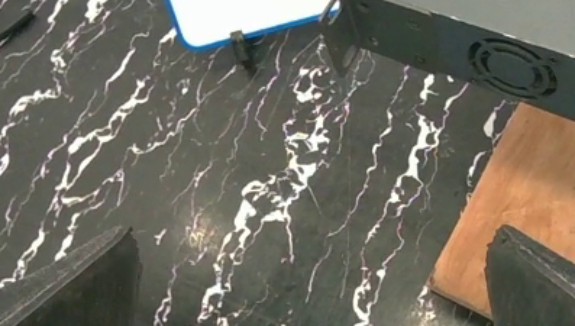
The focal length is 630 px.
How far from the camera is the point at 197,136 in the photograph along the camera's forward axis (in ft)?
2.117

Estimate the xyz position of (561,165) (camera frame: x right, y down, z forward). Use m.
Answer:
(0.227, 0.002, 0.509)

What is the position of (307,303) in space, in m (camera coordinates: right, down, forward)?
(0.018, 0.119, 0.534)

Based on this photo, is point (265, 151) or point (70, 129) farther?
point (70, 129)

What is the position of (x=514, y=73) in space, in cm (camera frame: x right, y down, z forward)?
(9.0, -3.5, 24.3)

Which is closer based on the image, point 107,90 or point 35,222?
point 35,222

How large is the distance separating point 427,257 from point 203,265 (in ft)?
0.665

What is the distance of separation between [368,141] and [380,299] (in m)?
0.149

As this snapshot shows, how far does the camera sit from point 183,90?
679mm

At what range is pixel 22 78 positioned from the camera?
75.7 cm

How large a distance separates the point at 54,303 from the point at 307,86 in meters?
0.545

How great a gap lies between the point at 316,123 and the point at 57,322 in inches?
20.33

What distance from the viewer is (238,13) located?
2.136ft

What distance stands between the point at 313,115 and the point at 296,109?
0.020 meters

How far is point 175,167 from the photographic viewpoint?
63.6 centimetres

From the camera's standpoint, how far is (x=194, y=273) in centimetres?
57.9

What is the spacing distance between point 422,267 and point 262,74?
0.868ft

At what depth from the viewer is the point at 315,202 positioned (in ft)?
1.885

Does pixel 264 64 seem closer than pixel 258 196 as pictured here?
No

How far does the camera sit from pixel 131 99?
69.4cm

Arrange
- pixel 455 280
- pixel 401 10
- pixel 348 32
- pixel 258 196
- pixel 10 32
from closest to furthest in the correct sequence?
pixel 401 10 < pixel 348 32 < pixel 455 280 < pixel 258 196 < pixel 10 32

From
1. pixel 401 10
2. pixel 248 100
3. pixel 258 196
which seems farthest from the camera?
pixel 248 100

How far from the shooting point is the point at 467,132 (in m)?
0.561
